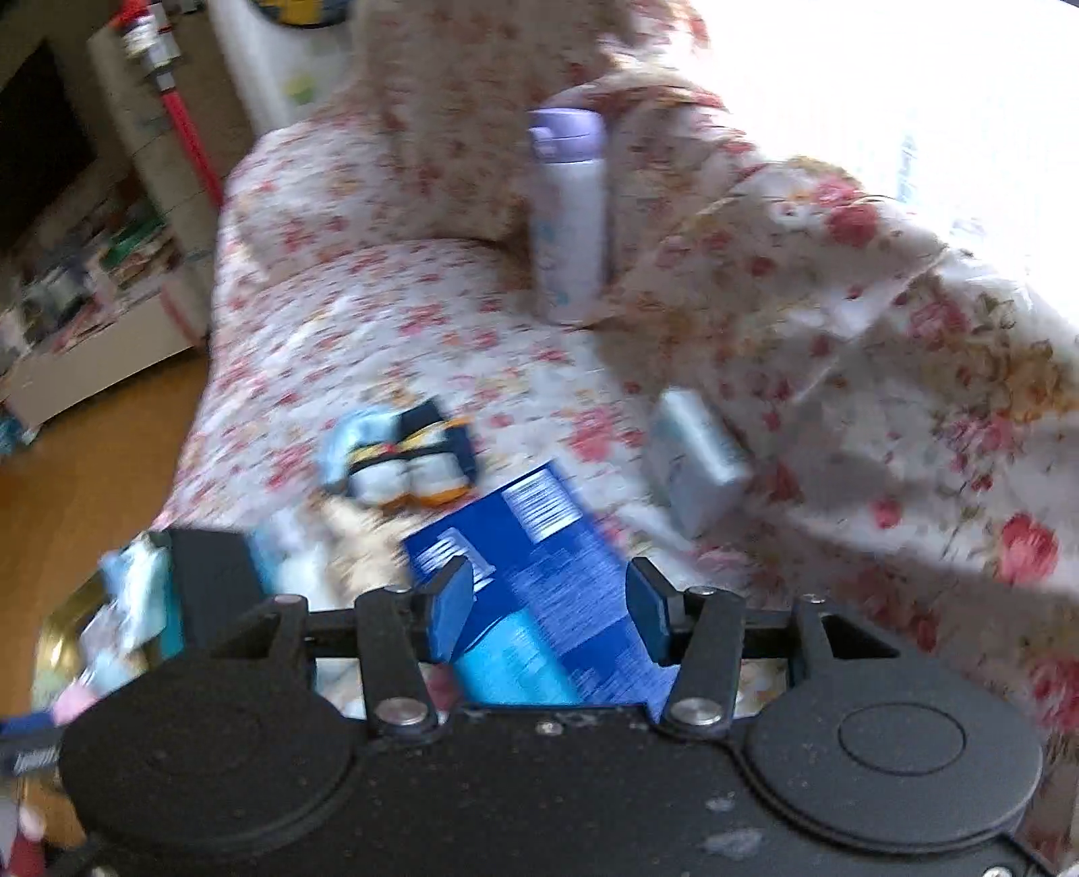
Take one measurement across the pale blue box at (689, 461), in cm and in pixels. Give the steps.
Actual size ≈ 7.3 cm
Opposite edges: (653, 410), (726, 512)
Size in the image = √((726 - 653)² + (512 - 410)²) = 125 px
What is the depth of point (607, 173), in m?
0.360
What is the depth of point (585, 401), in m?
0.367
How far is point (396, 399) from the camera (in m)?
0.403
